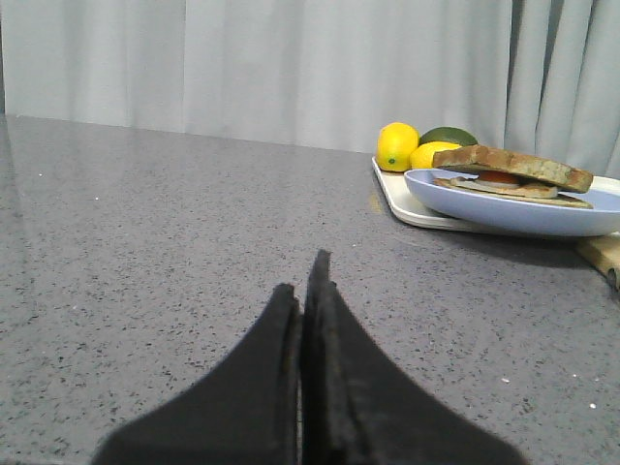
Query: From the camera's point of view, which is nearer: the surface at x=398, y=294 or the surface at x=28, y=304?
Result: The surface at x=28, y=304
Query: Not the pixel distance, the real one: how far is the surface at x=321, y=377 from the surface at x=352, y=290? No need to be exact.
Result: 26 centimetres
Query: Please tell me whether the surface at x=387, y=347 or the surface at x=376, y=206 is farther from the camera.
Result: The surface at x=376, y=206
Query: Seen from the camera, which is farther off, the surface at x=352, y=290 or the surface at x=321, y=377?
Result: The surface at x=352, y=290
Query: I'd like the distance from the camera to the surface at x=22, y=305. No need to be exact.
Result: 28 centimetres
